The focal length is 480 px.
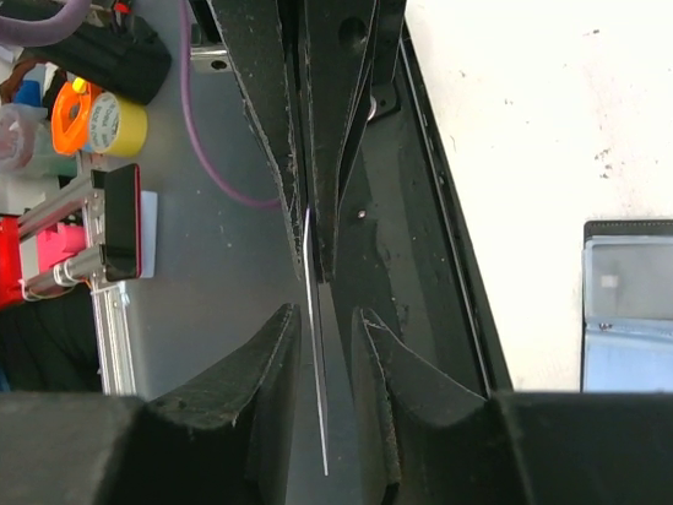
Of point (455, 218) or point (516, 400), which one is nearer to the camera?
point (516, 400)

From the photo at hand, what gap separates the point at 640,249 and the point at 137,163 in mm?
638

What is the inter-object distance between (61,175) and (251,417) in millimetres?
2493

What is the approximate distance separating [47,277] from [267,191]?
0.481m

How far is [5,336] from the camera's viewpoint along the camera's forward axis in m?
0.876

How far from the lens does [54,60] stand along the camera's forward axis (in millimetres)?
595

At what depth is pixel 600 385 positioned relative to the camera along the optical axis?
14.29 inches

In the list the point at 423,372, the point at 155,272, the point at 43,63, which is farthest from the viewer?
the point at 43,63

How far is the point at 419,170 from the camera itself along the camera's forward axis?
45.5 centimetres

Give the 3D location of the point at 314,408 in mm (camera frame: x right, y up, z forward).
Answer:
(-23, -167, 514)

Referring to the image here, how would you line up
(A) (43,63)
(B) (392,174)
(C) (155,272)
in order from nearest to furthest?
(B) (392,174) < (C) (155,272) < (A) (43,63)

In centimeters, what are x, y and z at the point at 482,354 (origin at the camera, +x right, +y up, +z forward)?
(12.7, -8.9, 41.8)

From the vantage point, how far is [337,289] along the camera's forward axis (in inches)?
19.75

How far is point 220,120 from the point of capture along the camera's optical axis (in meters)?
0.610

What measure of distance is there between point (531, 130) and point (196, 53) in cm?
30.6

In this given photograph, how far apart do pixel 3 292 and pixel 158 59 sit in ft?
1.722

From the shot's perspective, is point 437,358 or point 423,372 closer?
point 423,372

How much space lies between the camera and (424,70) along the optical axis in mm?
455

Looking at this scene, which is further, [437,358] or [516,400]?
[437,358]

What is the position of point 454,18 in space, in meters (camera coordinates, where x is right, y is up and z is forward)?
(0.108, 0.214, 0.440)

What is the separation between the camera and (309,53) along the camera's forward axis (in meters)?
0.131

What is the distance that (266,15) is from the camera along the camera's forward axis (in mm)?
125

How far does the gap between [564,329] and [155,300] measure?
1.727 ft
